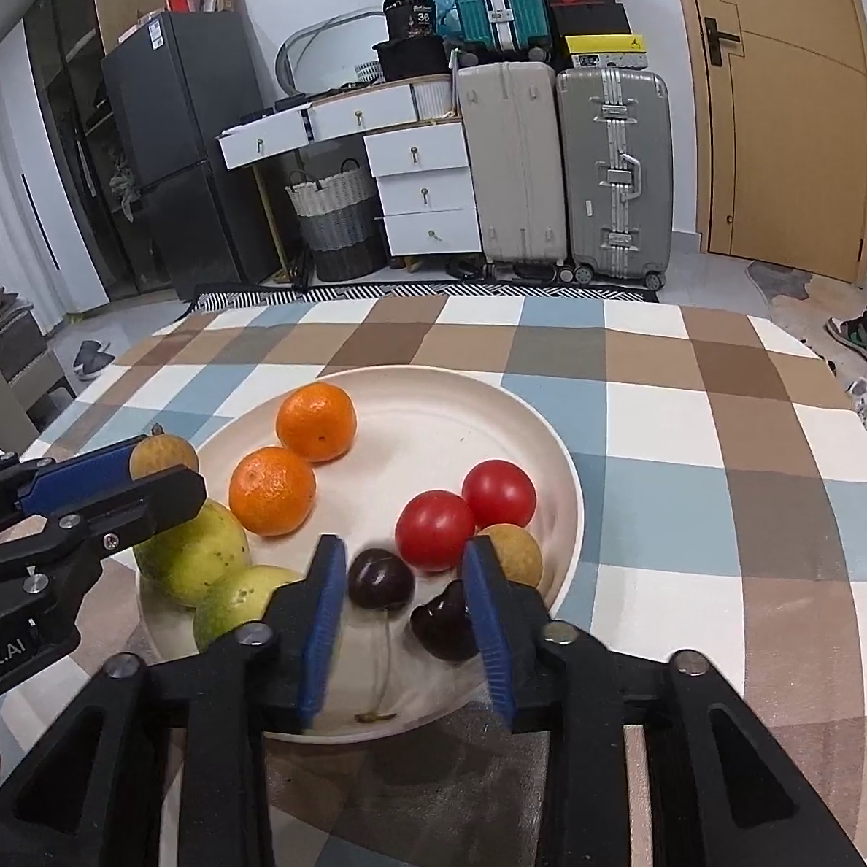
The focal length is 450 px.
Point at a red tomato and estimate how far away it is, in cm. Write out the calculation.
Location: (498, 493)
Edges: (462, 495), (535, 492)
Apparent span = √((535 - 462)² + (495 - 492)²) = 73 px
Physical span ≈ 2.8 cm
Depth = focal length × physical span / apparent span = 450 × 2.8 / 73 = 17.3 cm
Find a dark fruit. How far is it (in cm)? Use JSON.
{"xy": [441, 625], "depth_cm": 13.3}
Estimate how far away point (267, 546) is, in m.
0.20
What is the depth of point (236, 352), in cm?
37.4
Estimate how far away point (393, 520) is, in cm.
19.8
